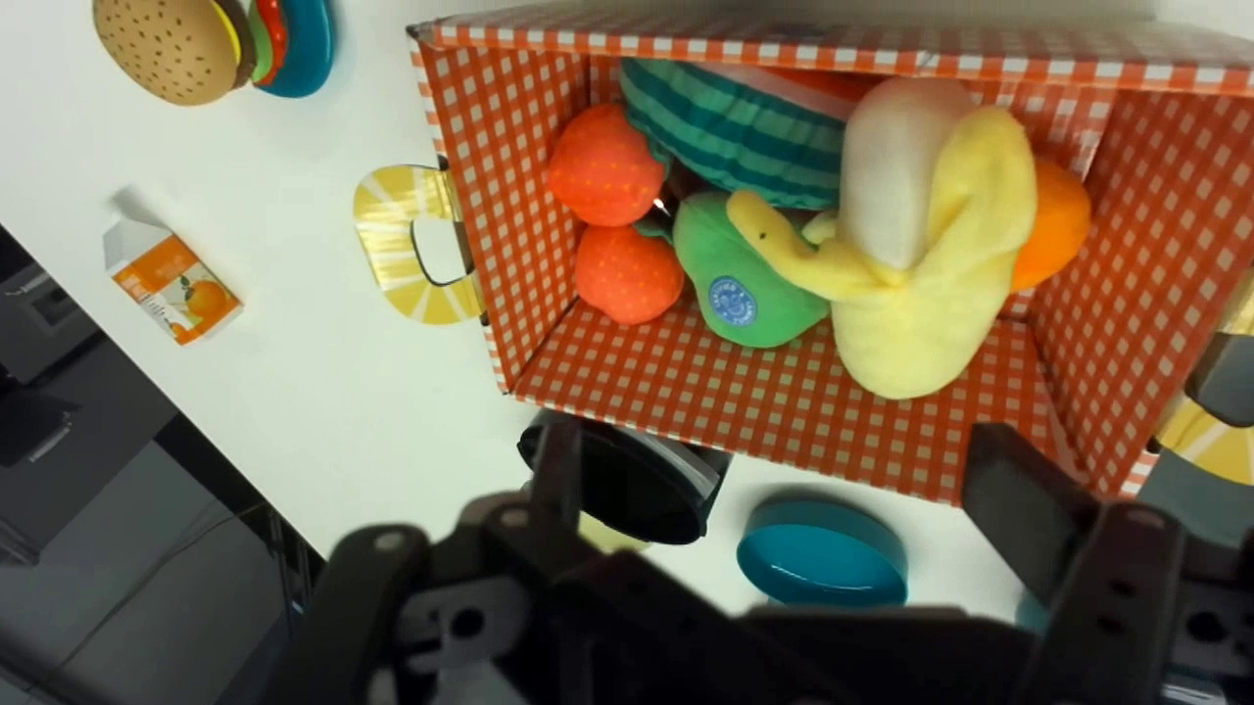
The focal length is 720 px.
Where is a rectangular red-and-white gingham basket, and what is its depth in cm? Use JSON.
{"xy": [510, 186], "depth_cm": 30.8}
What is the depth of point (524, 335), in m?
0.35
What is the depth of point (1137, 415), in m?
0.25
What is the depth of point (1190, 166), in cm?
21.9
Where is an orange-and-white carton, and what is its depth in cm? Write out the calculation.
Location: (177, 281)
Endpoints: (138, 304), (191, 249)
Apparent size = √((191 - 138)² + (304 - 249)²) = 76 px
True size ≈ 5.4 cm
Depth = focal length · true size / apparent size = 720 · 5.4 / 76 = 51.2 cm
